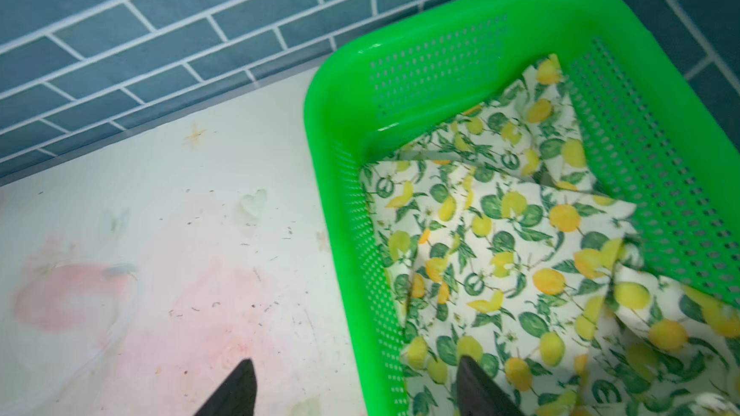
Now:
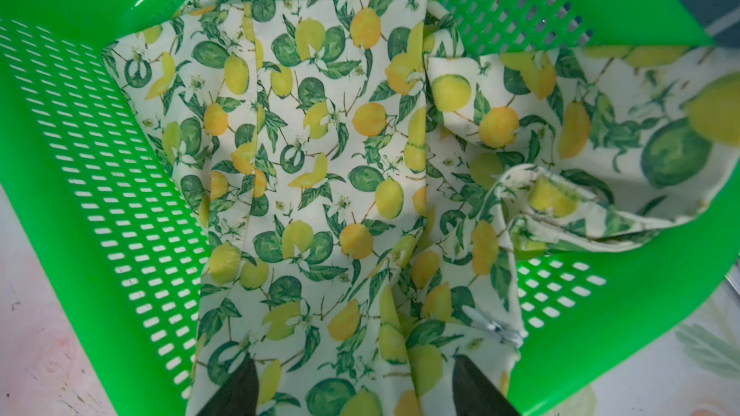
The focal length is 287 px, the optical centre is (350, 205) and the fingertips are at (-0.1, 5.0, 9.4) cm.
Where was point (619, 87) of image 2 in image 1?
out of view
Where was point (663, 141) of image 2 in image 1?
out of view
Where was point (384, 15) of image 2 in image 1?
[586, 218]
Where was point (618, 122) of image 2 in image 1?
out of view
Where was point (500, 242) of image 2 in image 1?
out of view
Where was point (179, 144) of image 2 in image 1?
[406, 250]
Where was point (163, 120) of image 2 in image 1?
[393, 226]
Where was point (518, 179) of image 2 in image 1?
[707, 402]
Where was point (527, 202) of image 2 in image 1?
out of view
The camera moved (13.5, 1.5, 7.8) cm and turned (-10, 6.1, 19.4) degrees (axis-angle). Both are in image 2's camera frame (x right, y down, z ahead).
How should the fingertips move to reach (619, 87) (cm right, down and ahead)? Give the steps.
In image 1: out of view, so can't triangulate
Estimated depth ≈ 11.8 cm
Right of the camera ≈ 11.1 cm
Down from the camera ≈ -4.6 cm
From the fingertips = (right, down, depth) − fingertips = (11.1, -4.6, 11.8) − (-0.1, 5.0, 9.4) = (11.2, -9.6, 2.4) cm
Between the fingers? no
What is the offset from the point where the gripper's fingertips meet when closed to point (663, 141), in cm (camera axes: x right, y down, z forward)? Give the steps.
In image 1: out of view, so can't triangulate
Estimated depth ≈ 10.9 cm
Right of the camera = (x − centre x) × depth / focal length = (663 − 350) × 10.9 / 287 = 11.9 cm
Down from the camera = (y − centre y) × depth / focal length = (141 − 205) × 10.9 / 287 = -2.4 cm
From the fingertips = (right, down, depth) − fingertips = (11.9, -2.4, 10.9) − (-0.1, 5.0, 9.4) = (12.0, -7.4, 1.5) cm
Between the fingers? no
